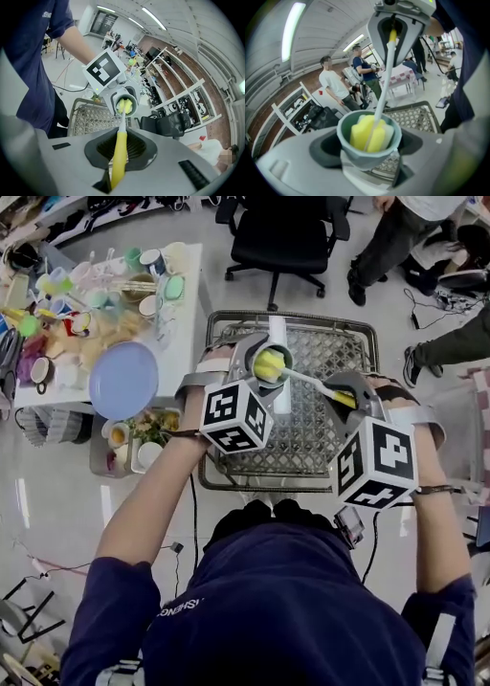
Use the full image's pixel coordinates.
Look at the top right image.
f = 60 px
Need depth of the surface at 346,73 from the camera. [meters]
3.383 meters from the camera.
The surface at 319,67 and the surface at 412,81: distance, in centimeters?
Around 340.5 centimeters.
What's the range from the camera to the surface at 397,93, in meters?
1.813 meters or so.
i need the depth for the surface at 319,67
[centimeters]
The surface at 319,67 sits about 201.8 centimeters away.
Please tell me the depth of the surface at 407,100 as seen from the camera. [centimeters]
About 134.8 centimeters.
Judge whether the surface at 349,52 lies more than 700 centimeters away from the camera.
No.
